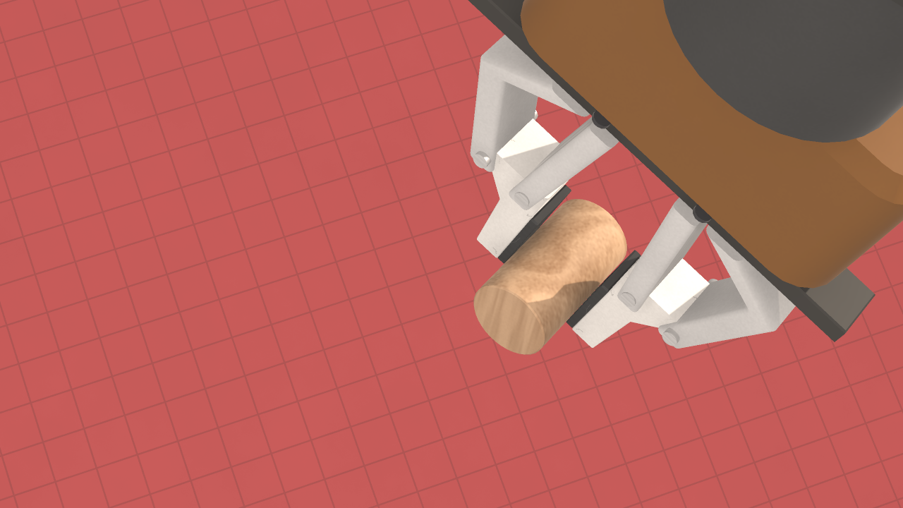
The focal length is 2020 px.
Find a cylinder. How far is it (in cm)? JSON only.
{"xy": [550, 276], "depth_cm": 55.0}
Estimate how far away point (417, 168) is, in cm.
153.3
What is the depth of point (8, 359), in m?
1.466
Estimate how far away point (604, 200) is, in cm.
153.9
